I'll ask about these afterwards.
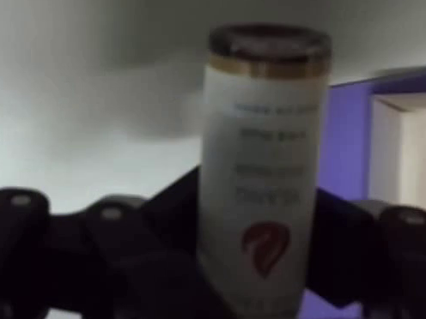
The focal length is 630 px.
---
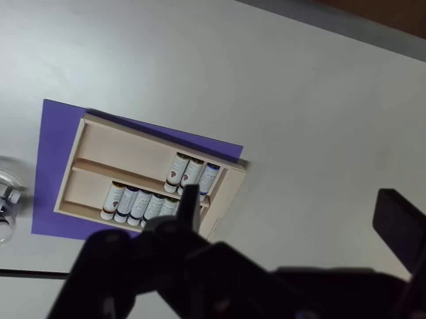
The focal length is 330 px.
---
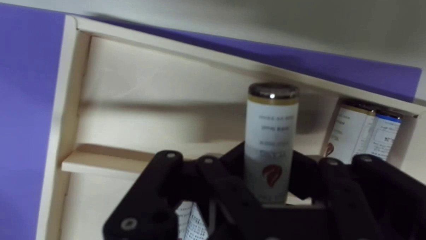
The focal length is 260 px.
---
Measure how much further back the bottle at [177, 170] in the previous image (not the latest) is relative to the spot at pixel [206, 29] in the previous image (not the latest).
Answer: 7.5 centimetres.
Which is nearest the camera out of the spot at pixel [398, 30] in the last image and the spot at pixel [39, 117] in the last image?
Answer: The spot at pixel [39, 117] in the last image.
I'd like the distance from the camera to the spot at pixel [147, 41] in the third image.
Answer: 15.3 centimetres.
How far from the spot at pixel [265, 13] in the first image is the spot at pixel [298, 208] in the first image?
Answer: 11.2 centimetres.
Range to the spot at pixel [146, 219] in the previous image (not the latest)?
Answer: 60.7 centimetres.
